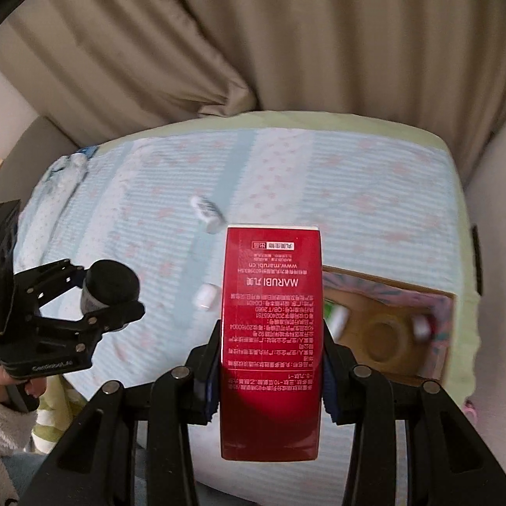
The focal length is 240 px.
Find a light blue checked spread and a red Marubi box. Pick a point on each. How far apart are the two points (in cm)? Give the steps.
Light blue checked spread: pixel (366, 187), depth ≈ 50.6 cm
Red Marubi box: pixel (271, 335), depth ≈ 8.6 cm
Offset in the image plane ≈ 30.2 cm
Depth offset = 50.6 - 8.6 = 42.0 cm
Total distance = √(offset in the image plane² + depth offset²) = √(30.2² + 42.0²) = 51.7 cm
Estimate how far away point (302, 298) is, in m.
0.09
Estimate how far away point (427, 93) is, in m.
0.47
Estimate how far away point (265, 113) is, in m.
0.69
